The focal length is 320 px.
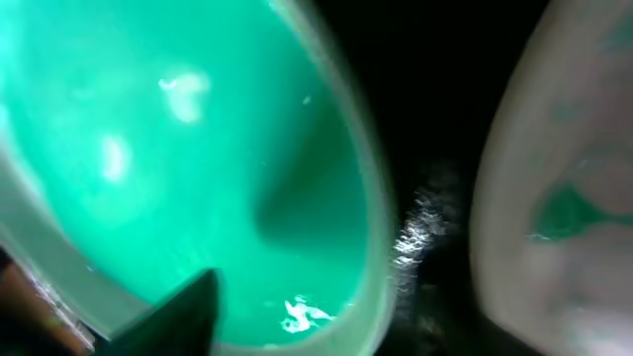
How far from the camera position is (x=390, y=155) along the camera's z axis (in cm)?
7.7

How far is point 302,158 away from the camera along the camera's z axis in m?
0.09

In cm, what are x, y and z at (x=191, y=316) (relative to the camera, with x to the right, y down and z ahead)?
(-2.7, 3.1, 7.1)

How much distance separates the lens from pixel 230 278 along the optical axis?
0.12 meters

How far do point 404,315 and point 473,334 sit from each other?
4.2cm

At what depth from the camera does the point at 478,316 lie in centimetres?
6.5

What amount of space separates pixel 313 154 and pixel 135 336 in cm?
5.4

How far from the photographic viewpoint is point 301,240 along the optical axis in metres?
0.10

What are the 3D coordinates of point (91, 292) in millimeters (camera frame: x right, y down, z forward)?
(-111, 58, 159)

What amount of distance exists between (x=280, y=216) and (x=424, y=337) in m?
0.06

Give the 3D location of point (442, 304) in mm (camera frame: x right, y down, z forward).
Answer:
(31, 30, 76)

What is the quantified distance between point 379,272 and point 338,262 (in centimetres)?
1.2

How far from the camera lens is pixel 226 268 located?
11.9cm

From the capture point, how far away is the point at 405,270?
0.298 ft

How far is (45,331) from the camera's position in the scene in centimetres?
28.2

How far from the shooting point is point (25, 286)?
24.4 cm
